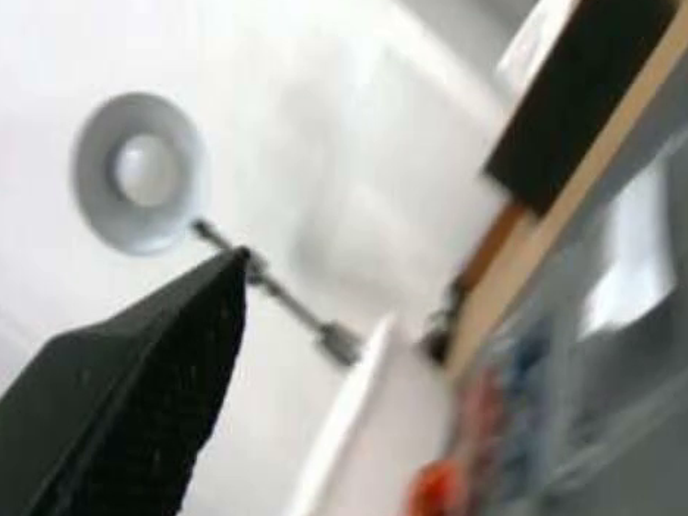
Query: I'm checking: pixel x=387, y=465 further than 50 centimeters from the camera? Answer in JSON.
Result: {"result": true}
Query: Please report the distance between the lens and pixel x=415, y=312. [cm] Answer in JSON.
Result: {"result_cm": 110}
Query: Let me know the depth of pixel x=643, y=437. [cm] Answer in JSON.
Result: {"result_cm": 32}
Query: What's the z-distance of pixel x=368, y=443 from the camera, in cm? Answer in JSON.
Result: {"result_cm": 63}
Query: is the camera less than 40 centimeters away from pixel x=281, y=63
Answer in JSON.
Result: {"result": false}
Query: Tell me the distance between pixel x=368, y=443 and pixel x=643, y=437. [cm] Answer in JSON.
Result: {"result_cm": 34}
